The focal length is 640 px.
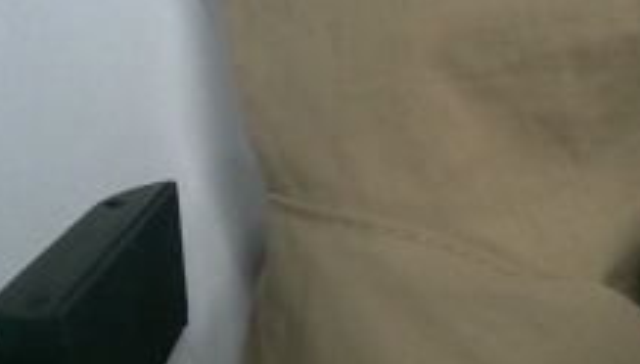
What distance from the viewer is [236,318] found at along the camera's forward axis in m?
0.093

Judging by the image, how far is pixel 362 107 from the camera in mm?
93

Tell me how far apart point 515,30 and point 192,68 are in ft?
0.208

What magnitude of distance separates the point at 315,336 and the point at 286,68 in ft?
0.131

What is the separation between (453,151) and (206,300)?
4.2cm

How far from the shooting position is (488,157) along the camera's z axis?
0.094 meters

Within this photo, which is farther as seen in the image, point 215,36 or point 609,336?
point 215,36

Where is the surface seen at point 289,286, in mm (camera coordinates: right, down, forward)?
(-4, 15, 91)

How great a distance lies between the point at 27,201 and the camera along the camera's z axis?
11.8 cm

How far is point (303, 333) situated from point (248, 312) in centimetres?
1.1

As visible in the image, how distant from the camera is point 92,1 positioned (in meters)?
0.133

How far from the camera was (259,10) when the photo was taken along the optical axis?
10.0 cm

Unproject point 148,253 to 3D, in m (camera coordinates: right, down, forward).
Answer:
(-0.022, 0.009, 0.084)

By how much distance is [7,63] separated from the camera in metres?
0.128

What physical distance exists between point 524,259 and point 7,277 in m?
0.087

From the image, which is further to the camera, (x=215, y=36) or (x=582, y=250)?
(x=215, y=36)

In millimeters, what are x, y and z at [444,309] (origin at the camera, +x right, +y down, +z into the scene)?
(17, 17, 83)

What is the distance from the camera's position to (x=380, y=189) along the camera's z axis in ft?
0.296

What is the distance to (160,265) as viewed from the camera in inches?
3.43

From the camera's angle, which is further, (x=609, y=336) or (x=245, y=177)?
(x=245, y=177)

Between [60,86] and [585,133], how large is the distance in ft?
0.317
